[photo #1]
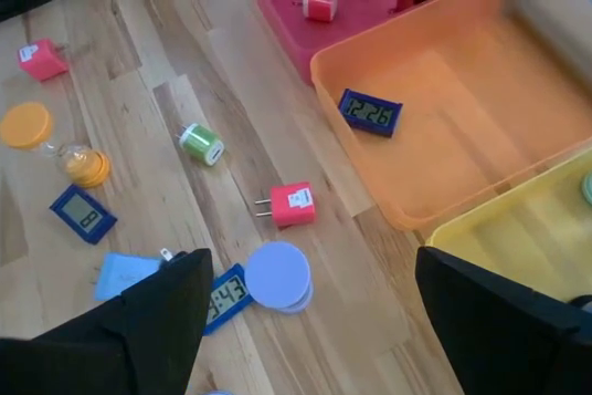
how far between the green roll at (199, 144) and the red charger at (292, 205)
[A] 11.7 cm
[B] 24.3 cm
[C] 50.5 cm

A

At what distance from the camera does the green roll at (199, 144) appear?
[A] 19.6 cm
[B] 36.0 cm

B

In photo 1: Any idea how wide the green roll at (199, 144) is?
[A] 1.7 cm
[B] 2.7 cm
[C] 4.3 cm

C

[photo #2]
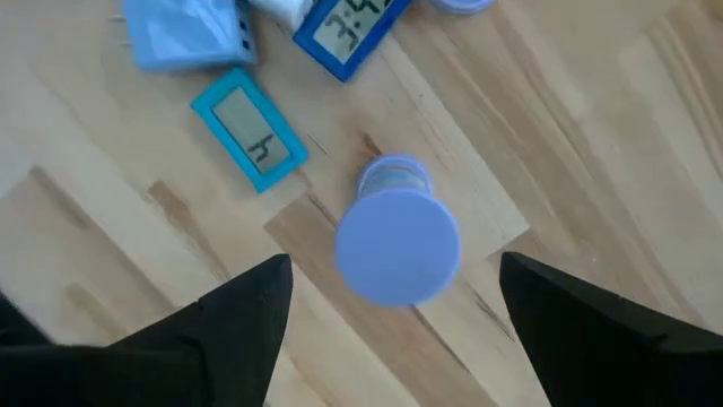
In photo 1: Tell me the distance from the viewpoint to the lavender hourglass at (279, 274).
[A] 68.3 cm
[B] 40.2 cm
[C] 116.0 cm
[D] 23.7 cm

D

